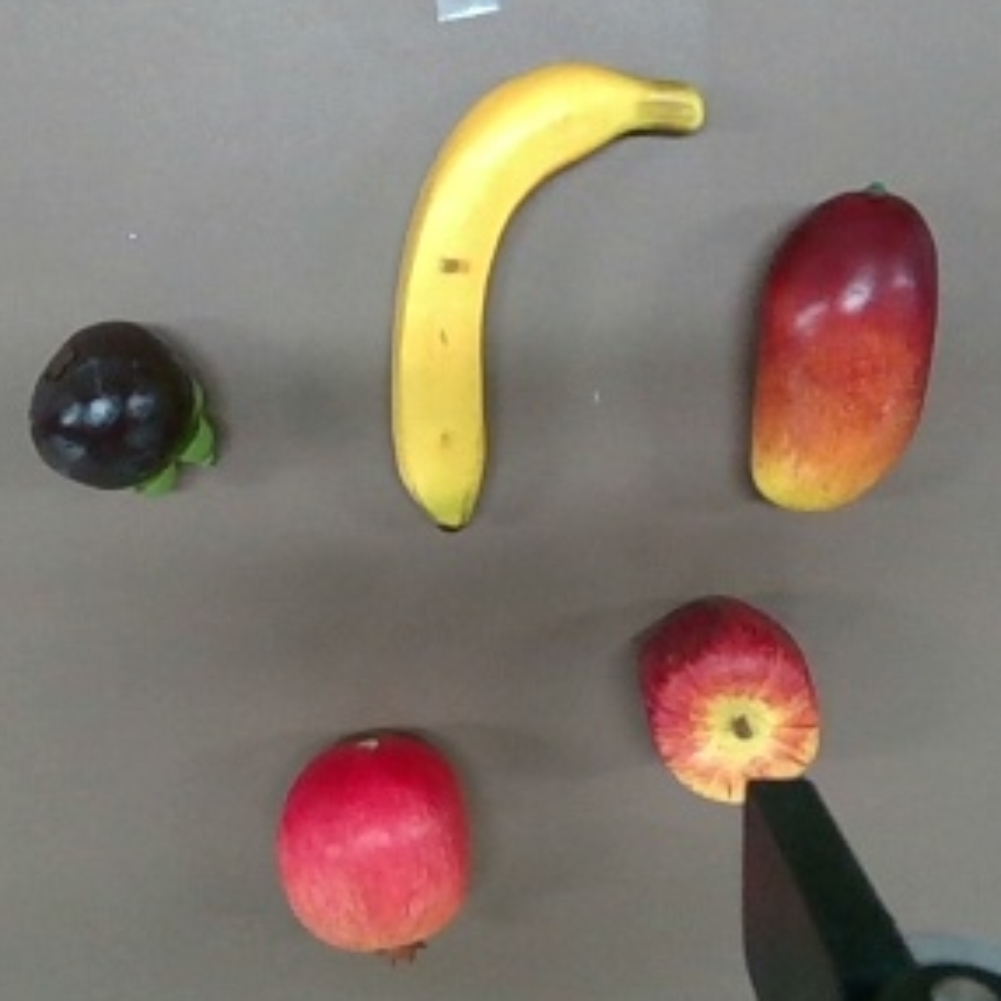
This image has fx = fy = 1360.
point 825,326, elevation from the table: 2.0 in
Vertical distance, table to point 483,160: 1.3 in
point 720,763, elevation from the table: 2.4 in
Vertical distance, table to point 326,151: 0.0 in
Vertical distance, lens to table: 20.8 in
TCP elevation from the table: 14.8 in
